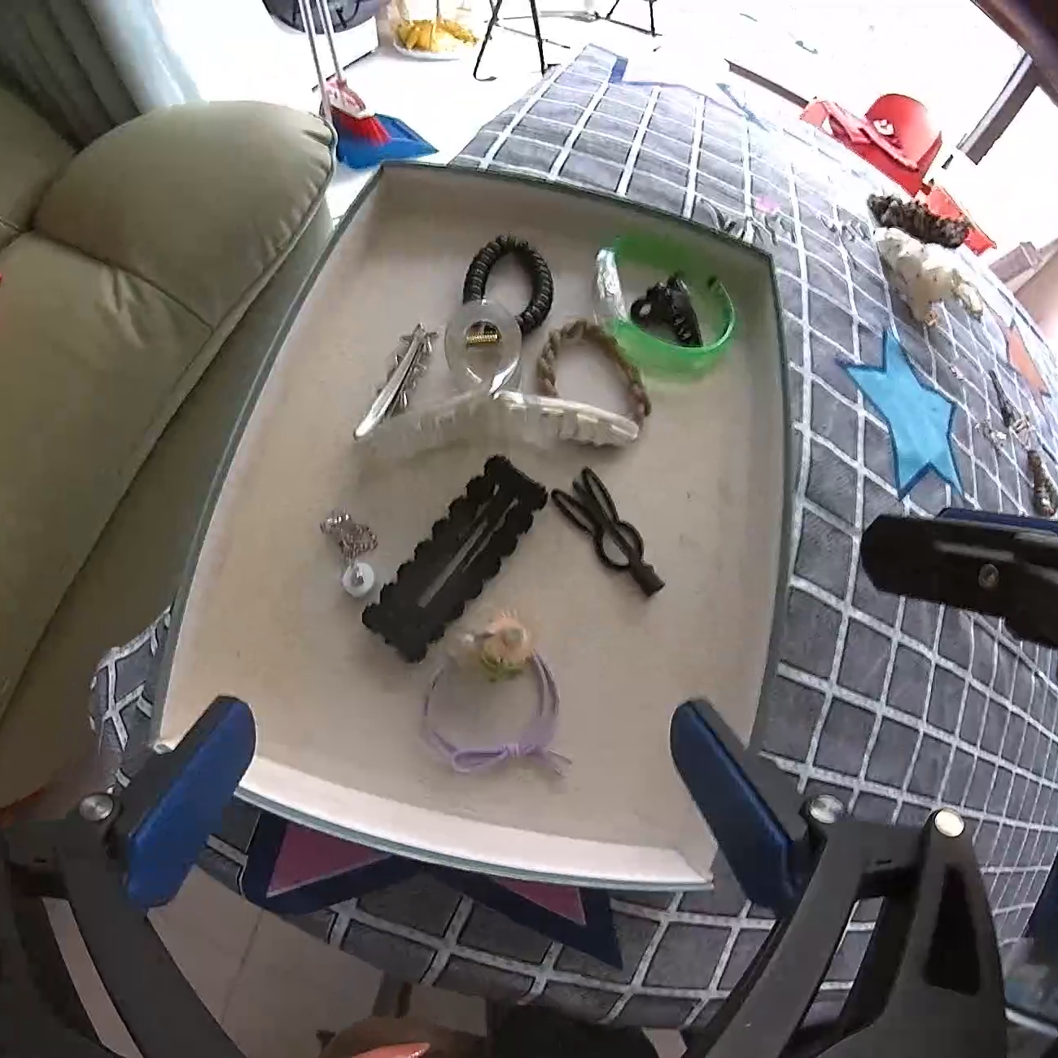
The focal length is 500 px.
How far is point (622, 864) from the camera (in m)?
0.153
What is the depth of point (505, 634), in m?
0.177
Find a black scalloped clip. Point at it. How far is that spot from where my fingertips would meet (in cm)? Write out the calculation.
Where the fingertips would meet: at (461, 686), depth ≈ 13.1 cm
Black scalloped clip: at (449, 567), depth ≈ 18.5 cm
Ahead = object depth - fingertip depth = 18.5 - 13.1 = 5.4 cm
Right of the fingertips ≈ -0.4 cm
Down from the fingertips ≈ -3.0 cm
Straight-line distance = √(ahead² + right² + down²) = √(5.4² + (-0.4)² + (-3.0)²) = 6.2 cm
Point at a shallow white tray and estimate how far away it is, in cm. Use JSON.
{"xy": [268, 630], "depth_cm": 18.6}
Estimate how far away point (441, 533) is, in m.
0.188
